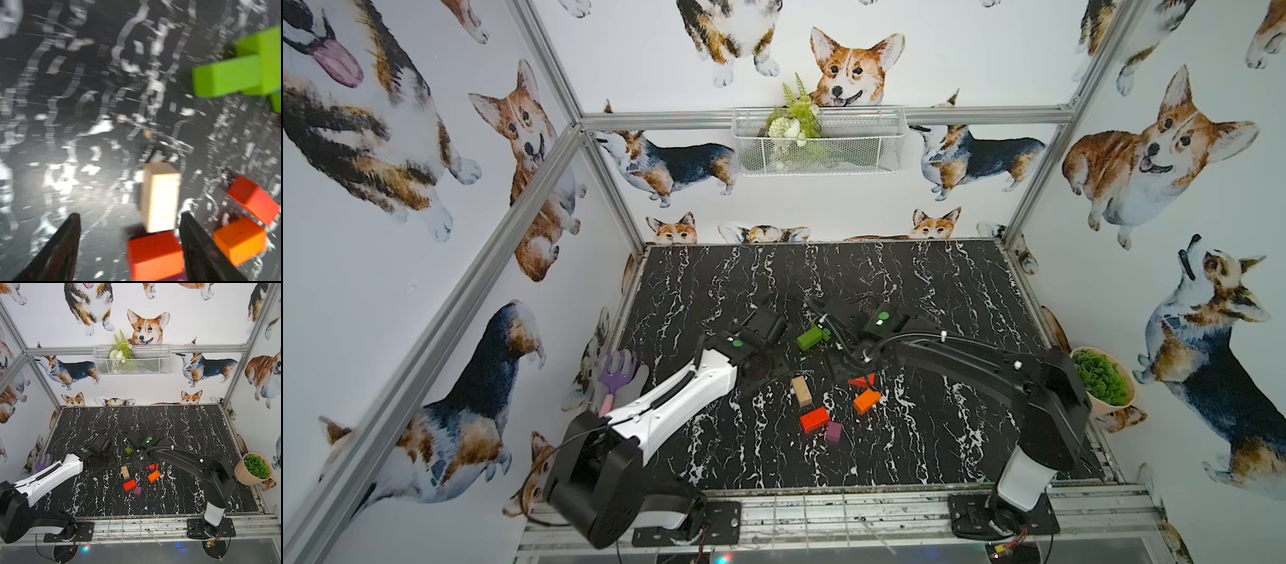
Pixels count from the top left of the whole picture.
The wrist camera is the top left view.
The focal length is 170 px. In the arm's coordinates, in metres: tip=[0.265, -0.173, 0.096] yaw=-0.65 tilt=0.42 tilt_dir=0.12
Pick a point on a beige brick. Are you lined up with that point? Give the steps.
Beige brick: at (160, 196)
Going straight down, the gripper lands at: (106, 165)
Error right in the image ≈ 0.047 m
Error up in the image ≈ -0.025 m
Image right, in the arm's axes = (cos(yaw), sin(yaw)) = (cos(-0.65), sin(-0.65)) = (0.796, -0.605)
Image up, in the arm's axes = (-sin(yaw), cos(yaw)) = (0.605, 0.796)
Move = error right * image right + error up * image up = 0.047 * (0.796, -0.605) + (-0.025) * (0.605, 0.796) = (0.022, -0.048) m
New position = tip + move = (0.265, -0.173) + (0.022, -0.048) = (0.287, -0.221) m
Distance to move = sqrt(0.022^2 + (-0.048)^2) = 0.053 m
Lined up (within 0.02 m)? 0.053 >= 0.02, so no
